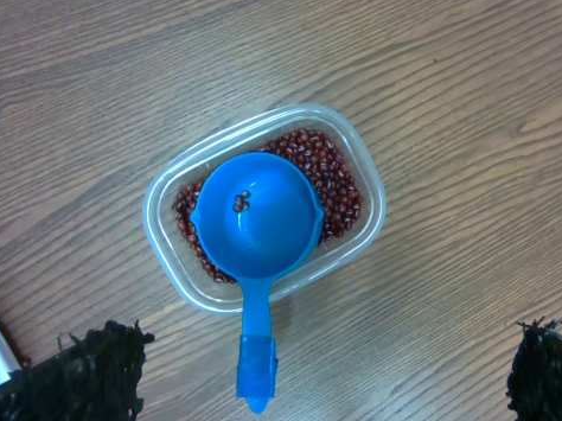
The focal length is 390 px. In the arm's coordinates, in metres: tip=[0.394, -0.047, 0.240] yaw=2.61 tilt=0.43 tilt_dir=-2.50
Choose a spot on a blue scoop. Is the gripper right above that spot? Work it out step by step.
Blue scoop: pixel (259, 238)
Spot straight below the gripper: (289, 246)
Offset right in the picture ~ -0.021 m
Offset up in the picture ~ 0.005 m
Picture right, in the arm's axes = (cos(yaw), sin(yaw)) = (cos(2.61), sin(2.61)) = (-0.862, 0.507)
Picture up, in the arm's axes = (-sin(yaw), cos(yaw)) = (-0.507, -0.862)
Move = offset right * picture right + offset up * picture up = -0.021 * (-0.862, 0.507) + 0.005 * (-0.507, -0.862) = (0.016, -0.015) m
New position = tip + move = (0.394, -0.047) + (0.016, -0.015) = (0.410, -0.062) m
Length of the move = sqrt(0.016**2 + (-0.015)**2) = 0.022 m
Lined up (within 0.02 m)? 0.022 >= 0.02, so no
